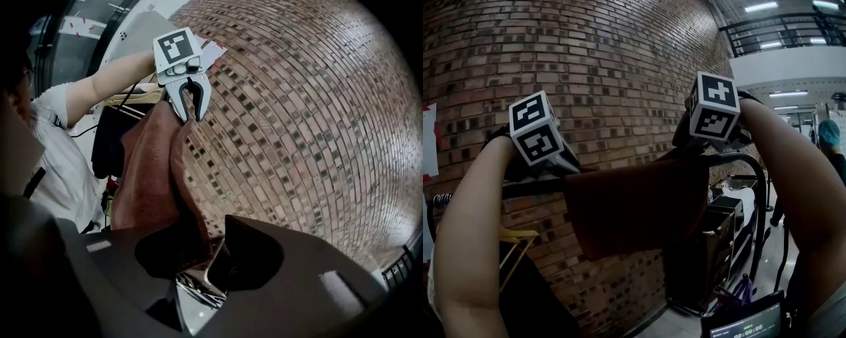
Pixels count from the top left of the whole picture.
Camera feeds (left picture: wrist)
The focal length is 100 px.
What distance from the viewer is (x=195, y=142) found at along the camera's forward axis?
0.745m

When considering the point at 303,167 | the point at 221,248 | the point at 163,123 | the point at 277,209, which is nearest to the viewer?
the point at 163,123

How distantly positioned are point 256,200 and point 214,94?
79.1cm

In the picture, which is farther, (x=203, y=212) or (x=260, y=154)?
(x=203, y=212)

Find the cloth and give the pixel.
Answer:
(152, 172)

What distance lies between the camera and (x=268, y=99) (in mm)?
465

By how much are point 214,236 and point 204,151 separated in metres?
0.859

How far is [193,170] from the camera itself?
0.817m

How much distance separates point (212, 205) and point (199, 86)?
814 millimetres

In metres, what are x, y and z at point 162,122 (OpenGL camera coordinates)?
(-0.089, 0.082, -0.164)

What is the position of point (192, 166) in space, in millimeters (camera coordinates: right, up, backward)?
(-155, 5, -809)

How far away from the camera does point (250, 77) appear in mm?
466

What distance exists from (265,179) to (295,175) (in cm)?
19.0

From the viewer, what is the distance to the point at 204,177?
0.787m

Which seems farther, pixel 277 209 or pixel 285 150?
pixel 277 209

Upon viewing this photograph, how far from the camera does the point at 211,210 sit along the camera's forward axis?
836 millimetres

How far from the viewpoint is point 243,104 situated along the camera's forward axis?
0.535 meters

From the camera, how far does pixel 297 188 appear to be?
1.642 feet
